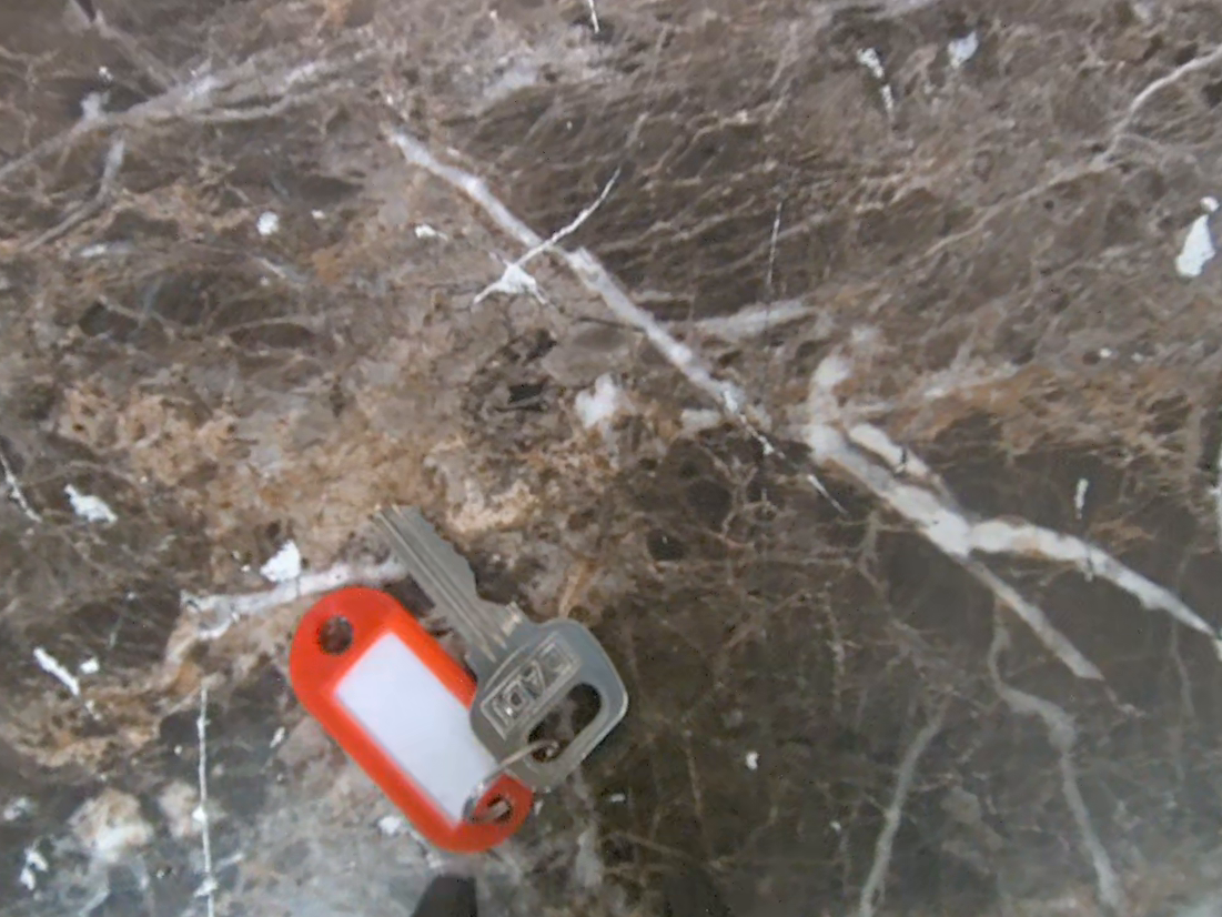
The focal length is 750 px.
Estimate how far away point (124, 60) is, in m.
0.140
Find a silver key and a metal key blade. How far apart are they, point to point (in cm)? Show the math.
Silver key: pixel (533, 664), depth ≈ 12.9 cm
Metal key blade: pixel (430, 557), depth ≈ 13.1 cm
Difference across the image ≈ 2.5 cm
Depth difference = 13.1 − 12.9 = 0.2 cm
Total distance = √(difference across the image² + depth difference²) = √(2.5² + 0.2²) = 2.5 cm
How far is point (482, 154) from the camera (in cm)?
13.8
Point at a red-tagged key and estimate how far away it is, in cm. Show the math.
Position in the image: (385, 692)
Edges: (312, 607), (514, 830)
Span in the image = √((514 − 312)² + (830 − 607)²) = 301 px
True span ≈ 5.0 cm
Distance = focal length × true span ÷ span in the image = 750 × 5.0 ÷ 301 = 12.5 cm
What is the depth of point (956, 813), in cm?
12.7
